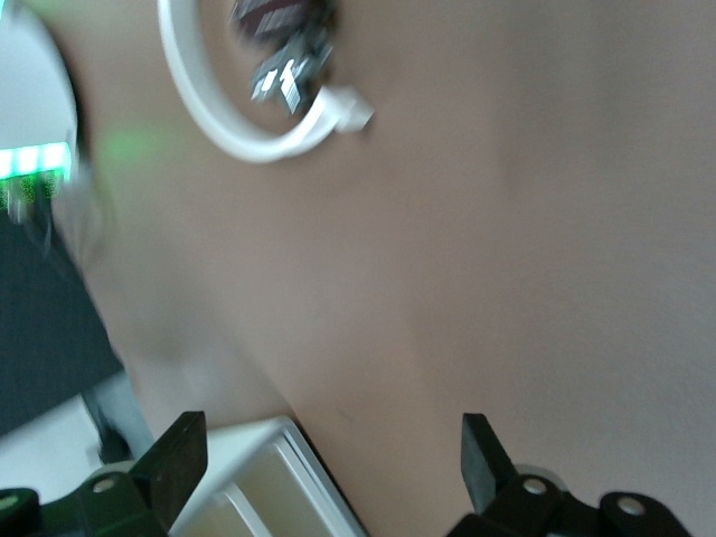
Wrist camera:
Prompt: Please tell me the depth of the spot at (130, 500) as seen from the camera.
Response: 10 centimetres

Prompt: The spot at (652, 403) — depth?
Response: 24 centimetres

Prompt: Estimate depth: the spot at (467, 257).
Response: 27 centimetres

